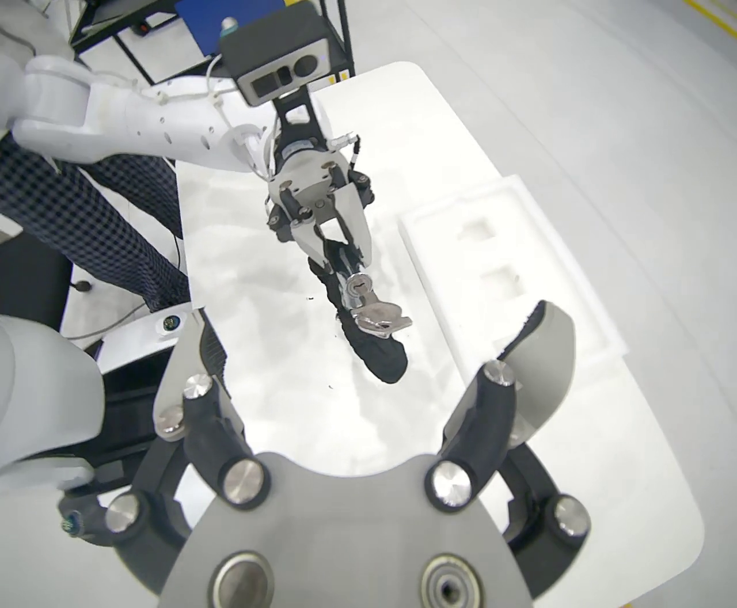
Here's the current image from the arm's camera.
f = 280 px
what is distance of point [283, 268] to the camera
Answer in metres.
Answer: Depth: 0.485 m.
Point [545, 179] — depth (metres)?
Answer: Looks like 1.138 m.
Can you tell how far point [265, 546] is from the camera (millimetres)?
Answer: Close to 49 mm.
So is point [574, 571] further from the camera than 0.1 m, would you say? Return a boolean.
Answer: true
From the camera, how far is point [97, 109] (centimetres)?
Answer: I'd estimate 32.1 cm.
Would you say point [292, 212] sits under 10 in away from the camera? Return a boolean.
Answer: true
